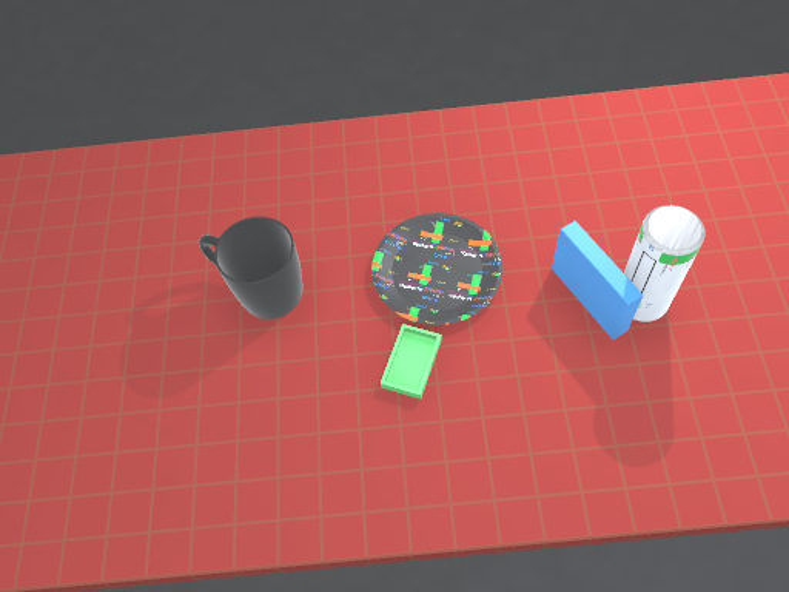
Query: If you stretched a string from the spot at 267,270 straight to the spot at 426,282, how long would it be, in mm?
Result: 174 mm
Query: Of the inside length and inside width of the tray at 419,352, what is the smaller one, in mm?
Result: 35 mm
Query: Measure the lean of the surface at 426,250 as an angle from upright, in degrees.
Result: 90 deg
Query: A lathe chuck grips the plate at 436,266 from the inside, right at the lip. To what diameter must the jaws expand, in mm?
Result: 129 mm
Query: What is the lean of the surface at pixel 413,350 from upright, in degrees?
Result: 90 deg
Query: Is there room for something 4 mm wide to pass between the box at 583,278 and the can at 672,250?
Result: yes
